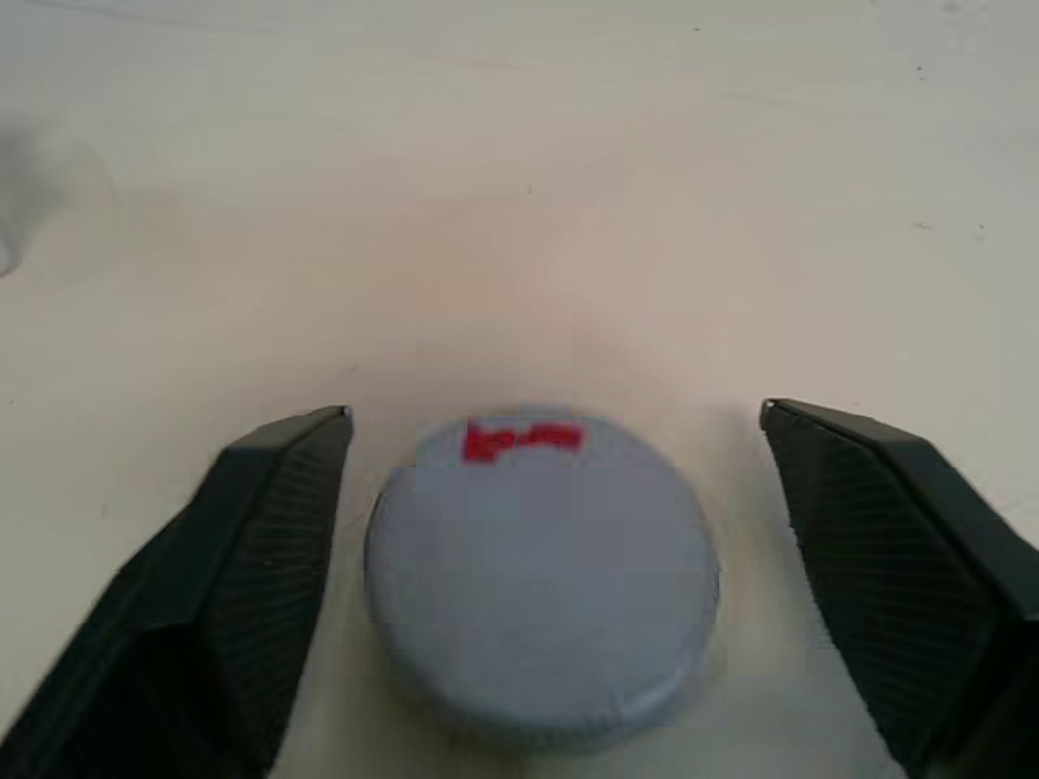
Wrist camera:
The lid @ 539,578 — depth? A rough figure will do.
Maybe 7 cm.
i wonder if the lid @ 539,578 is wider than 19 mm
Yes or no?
Yes
